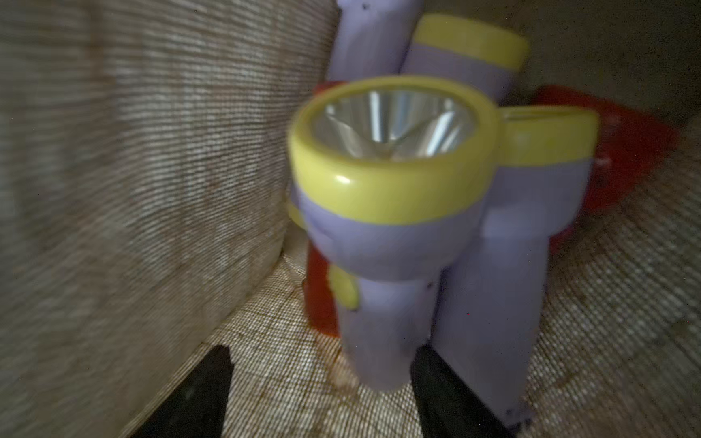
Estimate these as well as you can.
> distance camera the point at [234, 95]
Roughly 0.085 m from the viewpoint.
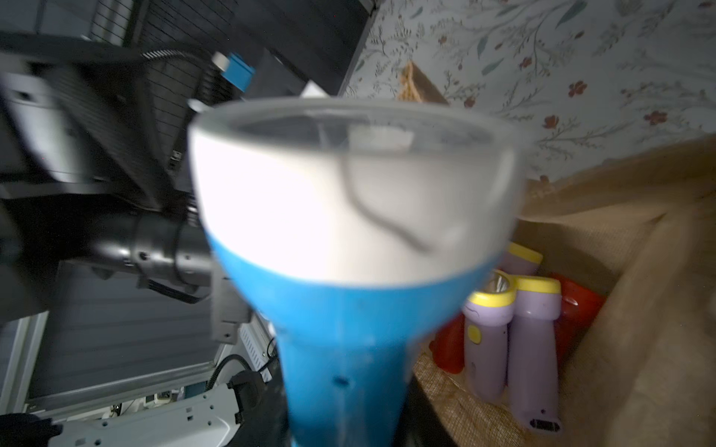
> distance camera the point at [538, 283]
Roughly 0.219 m from the viewpoint.
